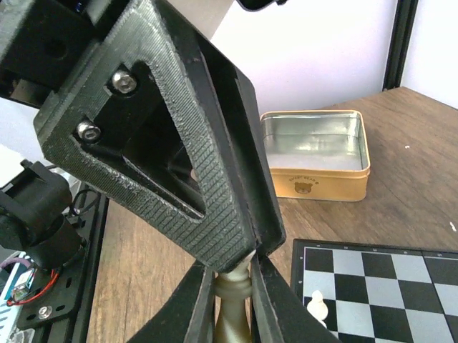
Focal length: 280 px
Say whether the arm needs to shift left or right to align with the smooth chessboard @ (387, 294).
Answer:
Right
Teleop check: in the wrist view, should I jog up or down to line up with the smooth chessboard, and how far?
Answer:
Down by 16.2 centimetres
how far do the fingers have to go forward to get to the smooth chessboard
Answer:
Roughly 13.2 centimetres
